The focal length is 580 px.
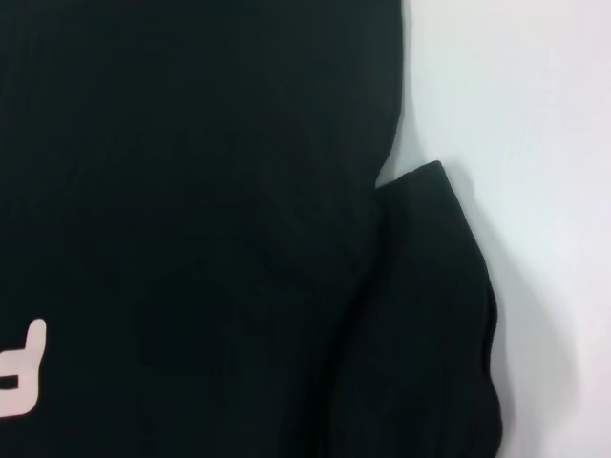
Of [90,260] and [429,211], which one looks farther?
[90,260]

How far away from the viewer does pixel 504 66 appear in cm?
25.1

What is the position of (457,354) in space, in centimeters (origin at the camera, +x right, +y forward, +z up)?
(5.4, 21.4, -4.6)

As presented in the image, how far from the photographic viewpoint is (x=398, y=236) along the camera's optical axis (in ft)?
0.791

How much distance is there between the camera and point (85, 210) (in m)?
0.320

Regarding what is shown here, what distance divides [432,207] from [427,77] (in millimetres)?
66

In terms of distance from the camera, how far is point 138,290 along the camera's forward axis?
0.285 metres

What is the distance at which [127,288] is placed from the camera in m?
0.288

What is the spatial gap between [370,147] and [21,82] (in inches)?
10.33

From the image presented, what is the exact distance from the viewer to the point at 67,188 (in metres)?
0.333

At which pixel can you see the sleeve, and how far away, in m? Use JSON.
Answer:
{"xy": [430, 316], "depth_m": 0.223}

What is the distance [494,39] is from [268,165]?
11.7 cm

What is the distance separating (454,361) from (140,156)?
8.01 inches

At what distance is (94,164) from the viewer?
13.09 inches

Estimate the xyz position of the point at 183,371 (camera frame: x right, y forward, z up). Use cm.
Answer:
(-5.7, 25.8, -6.3)

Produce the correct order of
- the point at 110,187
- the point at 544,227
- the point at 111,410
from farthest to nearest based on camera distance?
the point at 110,187
the point at 111,410
the point at 544,227

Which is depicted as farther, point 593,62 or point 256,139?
point 256,139

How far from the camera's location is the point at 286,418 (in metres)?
0.232
